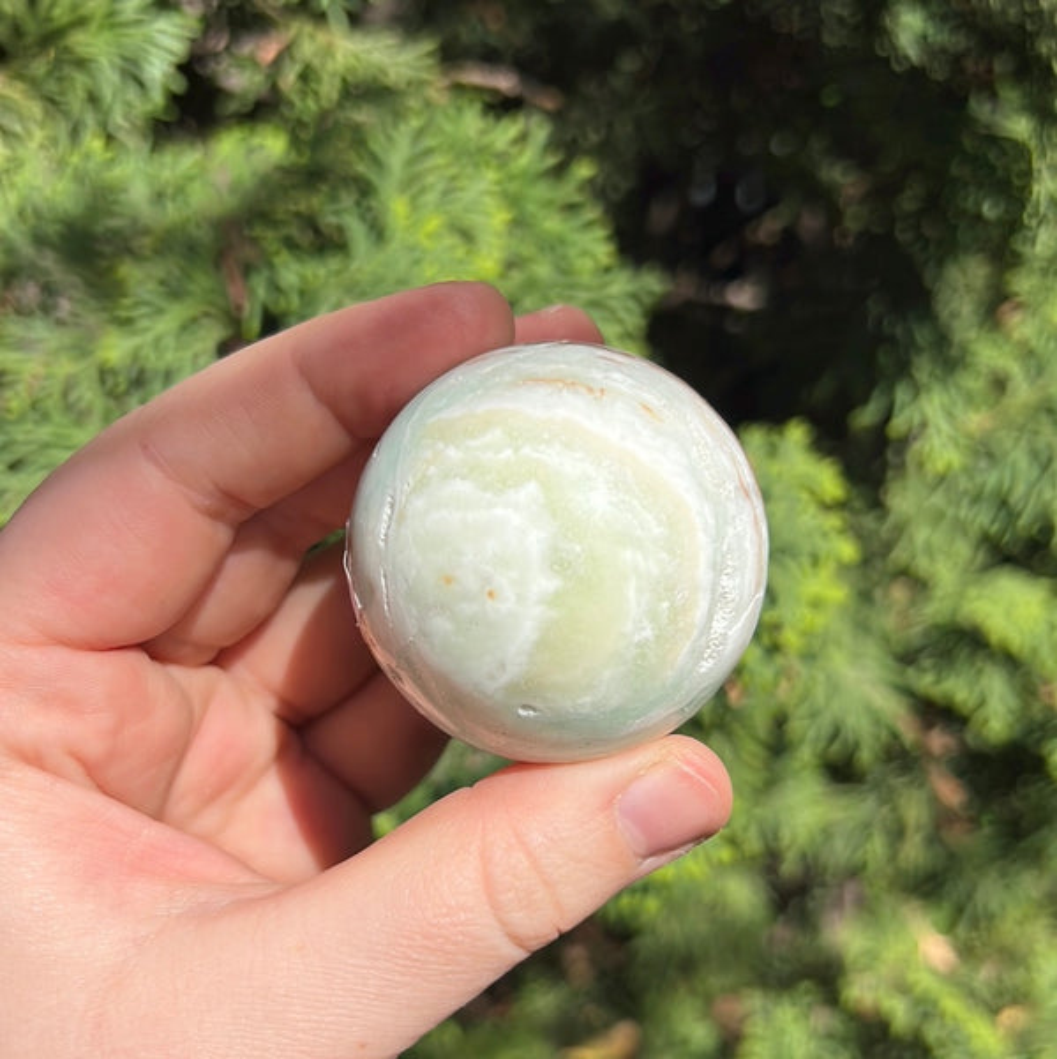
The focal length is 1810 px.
the caribbean calcite sphere seen at 558,551 grip opening = 2.1in
depth of the caribbean calcite sphere seen at 558,551 = 8.7in
